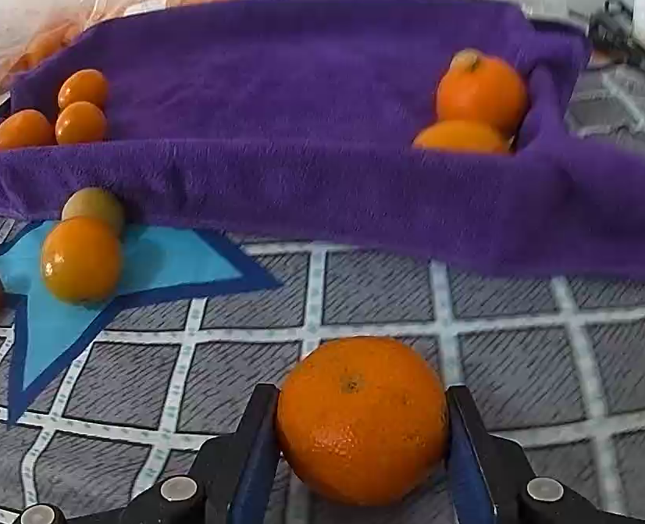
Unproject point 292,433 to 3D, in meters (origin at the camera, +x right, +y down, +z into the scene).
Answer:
(-0.007, 0.037, 0.101)

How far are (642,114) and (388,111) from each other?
0.147 metres

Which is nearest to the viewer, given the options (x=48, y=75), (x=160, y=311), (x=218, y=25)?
(x=160, y=311)

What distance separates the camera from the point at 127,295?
0.579 ft

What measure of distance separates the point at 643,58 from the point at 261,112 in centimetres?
28.1

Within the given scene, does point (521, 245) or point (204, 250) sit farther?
point (204, 250)

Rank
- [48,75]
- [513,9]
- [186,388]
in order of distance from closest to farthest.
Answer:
[186,388]
[513,9]
[48,75]

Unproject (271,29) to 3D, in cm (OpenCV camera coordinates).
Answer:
(-4.0, -17.0, 32.3)

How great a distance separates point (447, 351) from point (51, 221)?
19.7 cm

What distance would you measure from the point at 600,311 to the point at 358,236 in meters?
0.090

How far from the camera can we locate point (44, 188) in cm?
20.4

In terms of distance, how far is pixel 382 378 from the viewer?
0.336 ft

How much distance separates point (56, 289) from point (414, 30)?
26.8cm

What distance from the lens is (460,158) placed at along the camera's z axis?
5.94 inches

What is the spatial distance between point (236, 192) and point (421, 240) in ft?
0.233

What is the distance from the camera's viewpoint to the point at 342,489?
0.311 ft

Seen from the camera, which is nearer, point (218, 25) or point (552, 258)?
point (552, 258)

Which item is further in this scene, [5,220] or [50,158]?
[5,220]

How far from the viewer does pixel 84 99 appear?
0.886 feet

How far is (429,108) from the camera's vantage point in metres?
0.231

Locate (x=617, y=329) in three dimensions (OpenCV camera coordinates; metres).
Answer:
(0.096, 0.022, 0.136)

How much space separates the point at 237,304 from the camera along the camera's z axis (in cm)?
16.7

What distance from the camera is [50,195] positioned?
0.675 feet
